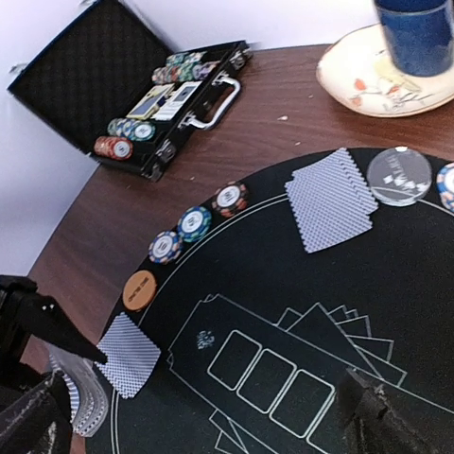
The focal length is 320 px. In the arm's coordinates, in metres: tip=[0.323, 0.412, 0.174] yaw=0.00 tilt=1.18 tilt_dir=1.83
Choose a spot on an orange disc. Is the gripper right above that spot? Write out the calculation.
Orange disc: at (141, 286)
Going straight down, the gripper lands at: (321, 413)
Error right in the image ≈ -0.175 m
Error up in the image ≈ 0.155 m
Image right, in the arm's axes = (cos(yaw), sin(yaw)) = (cos(0.00), sin(0.00)) = (1.000, 0.000)
Image up, in the arm's axes = (-sin(yaw), cos(yaw)) = (0.000, 1.000)
Move = error right × image right + error up × image up = -0.175 × (1.000, 0.000) + 0.155 × (0.000, 1.000) = (-0.175, 0.155) m
Target = tip + move = (0.323, 0.412) + (-0.175, 0.155) = (0.148, 0.567) m
Length of the move = √((-0.175)² + 0.155²) = 0.234 m
Lined up (within 0.02 m)? 0.234 ≥ 0.02, so no
